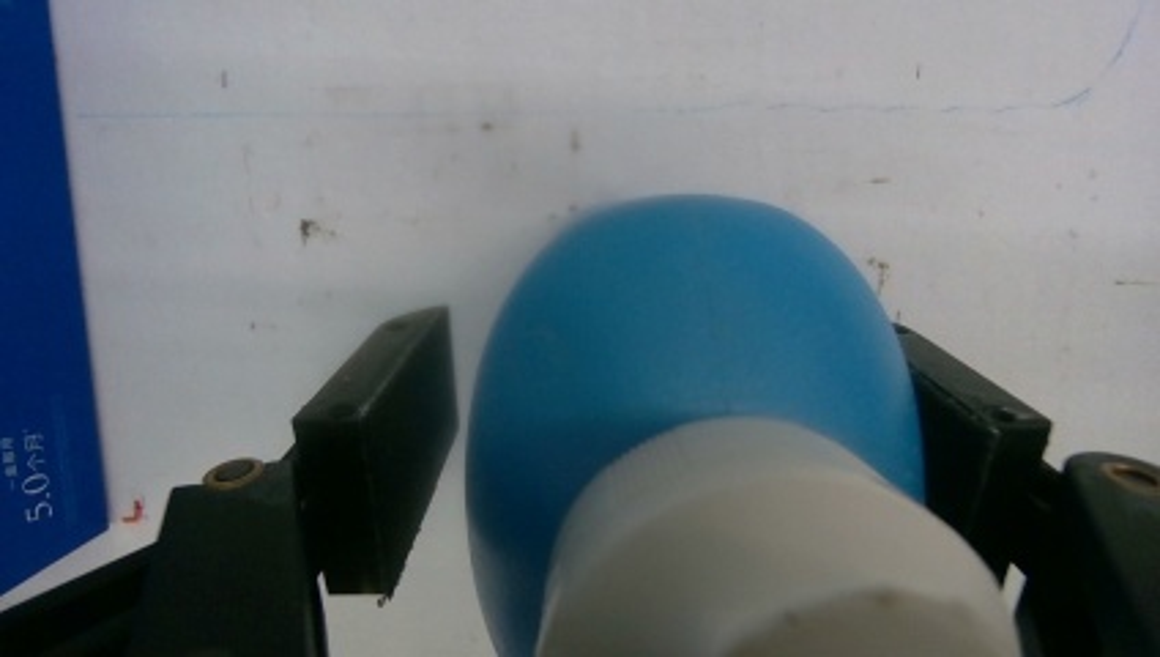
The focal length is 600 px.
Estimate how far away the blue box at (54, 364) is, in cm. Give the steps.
Physical span ≈ 17.0 cm
Edges: (54, 75), (54, 559)
Span in pixels = 559 - 75 = 484 px
Distance from the camera = focal length · physical span / span in pixels = 600 · 17.0 / 484 = 21.1 cm
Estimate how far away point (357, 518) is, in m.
0.078
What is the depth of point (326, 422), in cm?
7.4
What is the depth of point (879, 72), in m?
0.209
